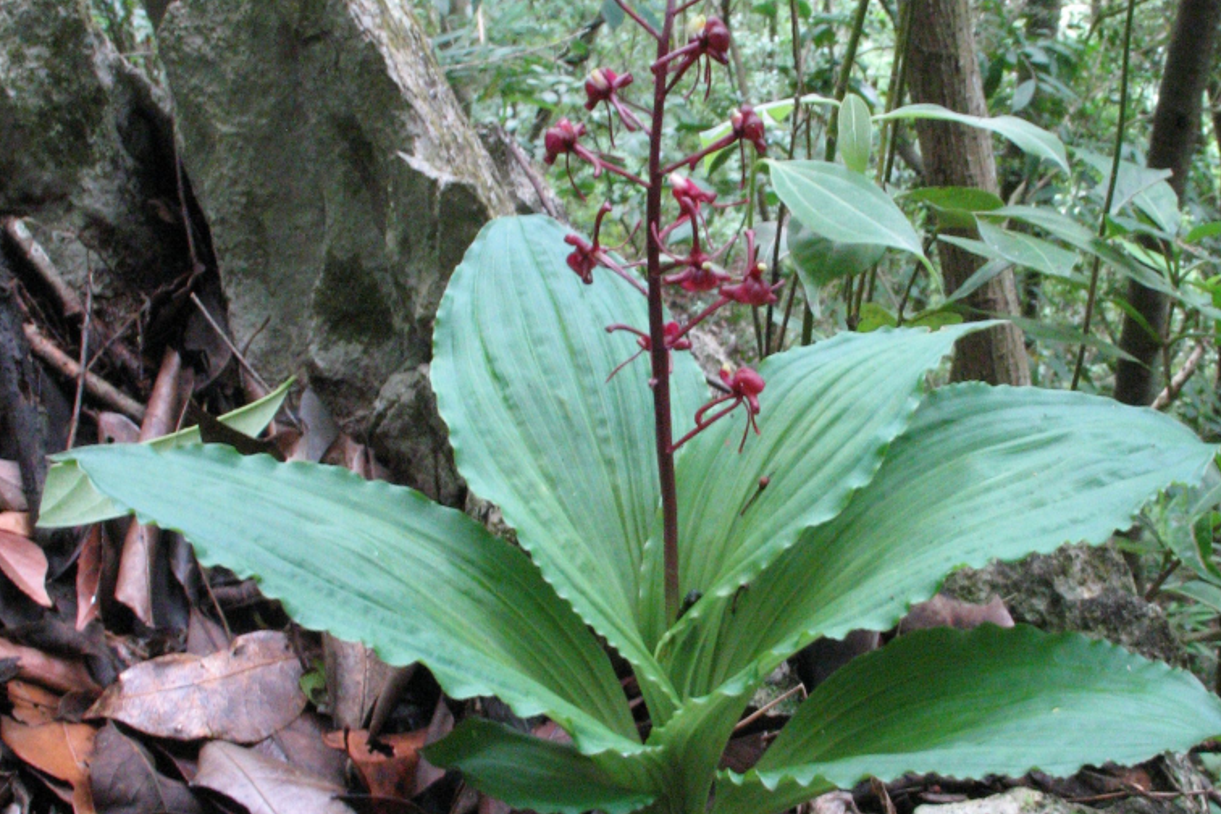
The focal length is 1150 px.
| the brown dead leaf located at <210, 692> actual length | 4 inches |
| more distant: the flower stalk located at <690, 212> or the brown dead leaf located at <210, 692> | the brown dead leaf |
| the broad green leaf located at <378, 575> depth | 16 inches |
